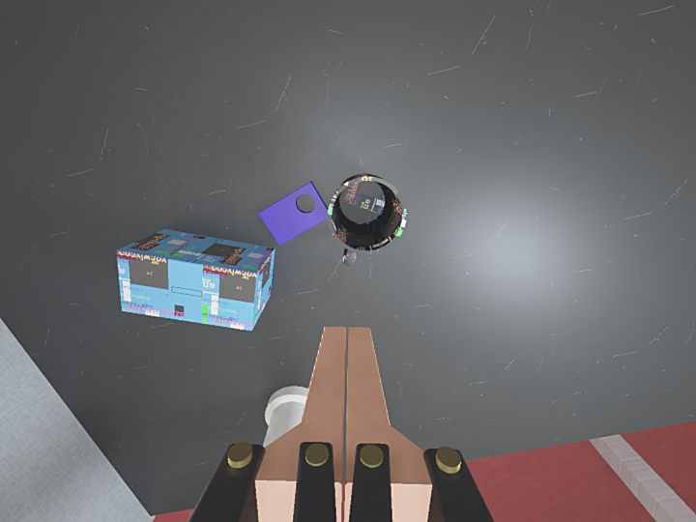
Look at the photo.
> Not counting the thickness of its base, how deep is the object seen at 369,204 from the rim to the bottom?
approximately 90 millimeters
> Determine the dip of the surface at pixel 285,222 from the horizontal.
approximately 0 degrees
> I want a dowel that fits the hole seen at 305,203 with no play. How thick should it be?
approximately 24 millimeters
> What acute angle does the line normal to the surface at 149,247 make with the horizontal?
approximately 0 degrees
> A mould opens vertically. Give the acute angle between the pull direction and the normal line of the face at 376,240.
approximately 88 degrees
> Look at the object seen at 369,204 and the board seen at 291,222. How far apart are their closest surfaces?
approximately 9 millimeters
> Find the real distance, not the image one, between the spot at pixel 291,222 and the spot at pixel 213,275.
approximately 110 millimeters
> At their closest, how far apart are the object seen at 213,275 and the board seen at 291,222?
approximately 10 millimeters
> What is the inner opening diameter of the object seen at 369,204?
approximately 66 millimeters
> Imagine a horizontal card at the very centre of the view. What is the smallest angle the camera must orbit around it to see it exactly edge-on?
approximately 69 degrees
